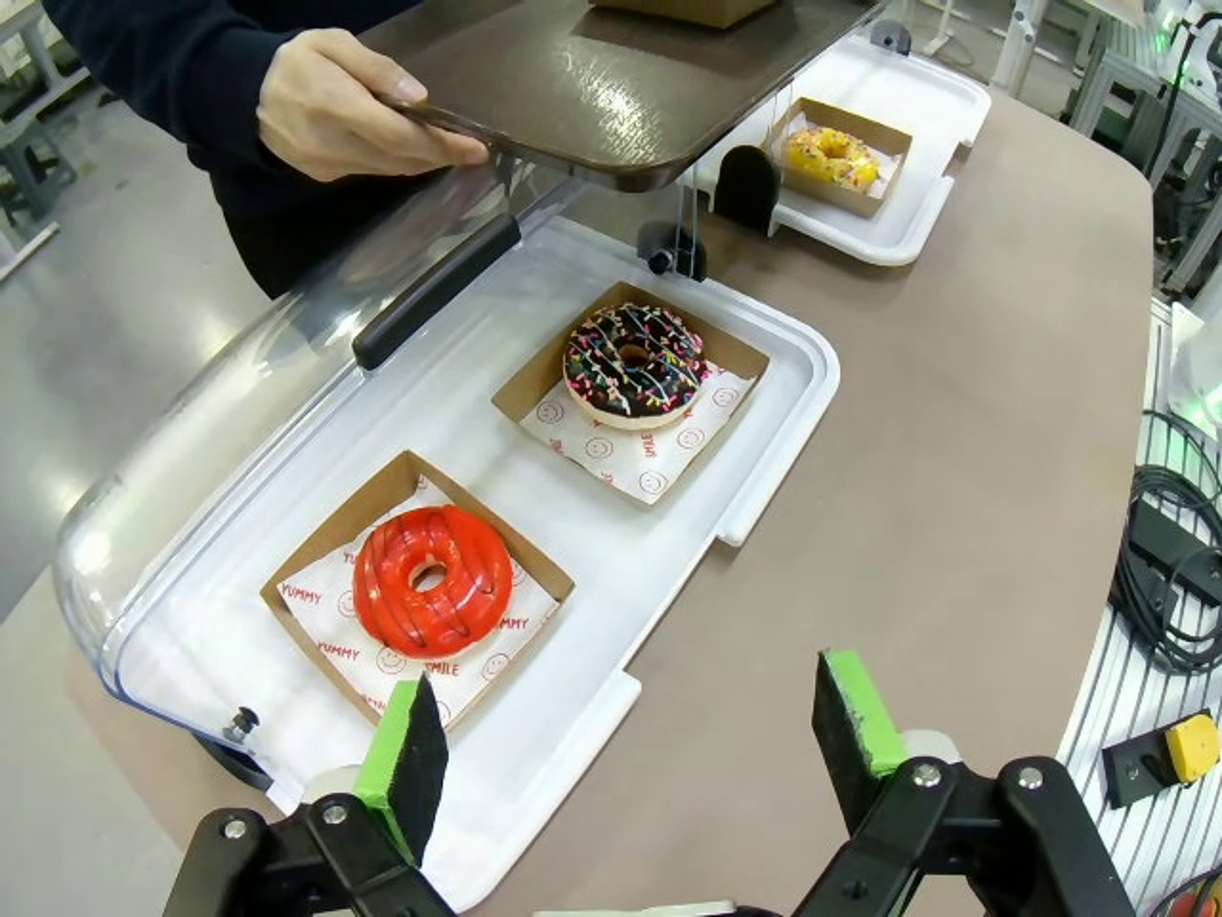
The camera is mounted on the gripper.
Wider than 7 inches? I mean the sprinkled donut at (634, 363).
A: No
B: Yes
A
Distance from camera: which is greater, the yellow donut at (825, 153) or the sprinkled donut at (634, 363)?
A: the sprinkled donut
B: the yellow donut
B
